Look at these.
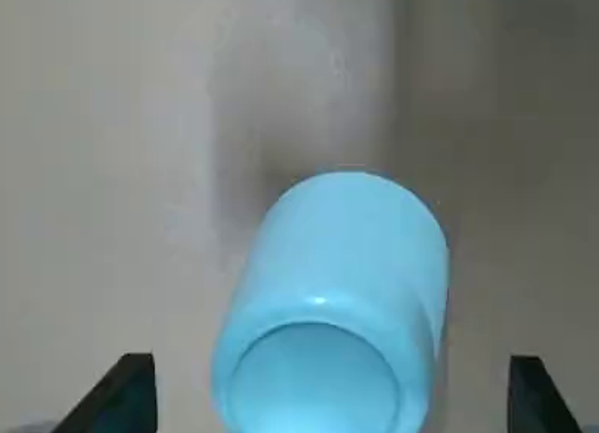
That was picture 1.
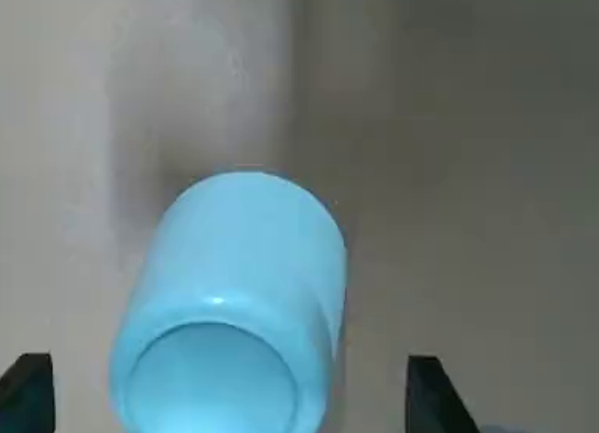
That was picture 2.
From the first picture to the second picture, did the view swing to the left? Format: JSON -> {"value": "no"}
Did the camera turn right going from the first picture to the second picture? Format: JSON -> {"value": "yes"}
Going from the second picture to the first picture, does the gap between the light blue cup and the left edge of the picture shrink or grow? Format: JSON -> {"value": "grow"}
